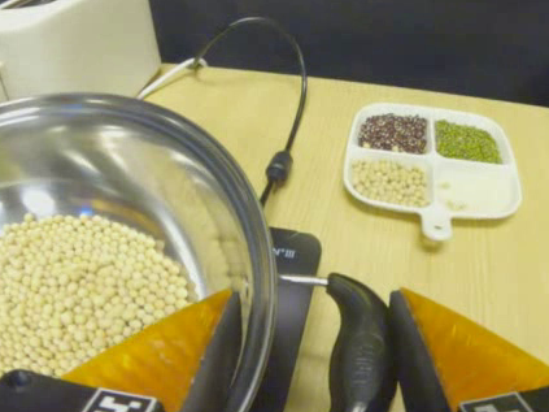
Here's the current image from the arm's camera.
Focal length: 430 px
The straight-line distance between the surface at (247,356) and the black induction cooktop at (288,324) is 8.7cm.
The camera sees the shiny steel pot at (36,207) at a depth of 24.3cm.
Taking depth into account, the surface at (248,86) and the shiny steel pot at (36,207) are 31.9cm apart.
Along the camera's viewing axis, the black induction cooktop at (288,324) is 21.0cm out.
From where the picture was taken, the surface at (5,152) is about 22.9cm away.
